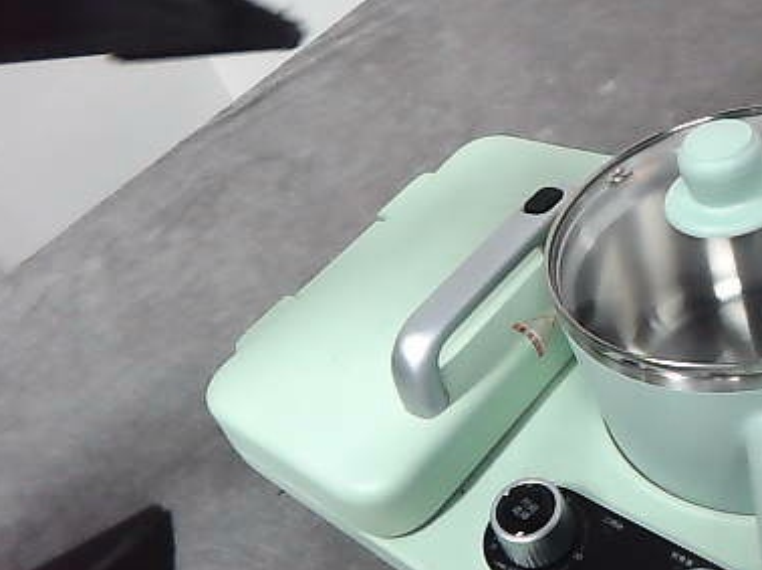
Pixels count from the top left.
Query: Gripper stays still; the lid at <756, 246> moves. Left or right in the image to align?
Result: Left
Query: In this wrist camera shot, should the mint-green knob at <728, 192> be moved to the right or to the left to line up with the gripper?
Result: Left
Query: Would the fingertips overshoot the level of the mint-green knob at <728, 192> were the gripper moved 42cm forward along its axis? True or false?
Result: True
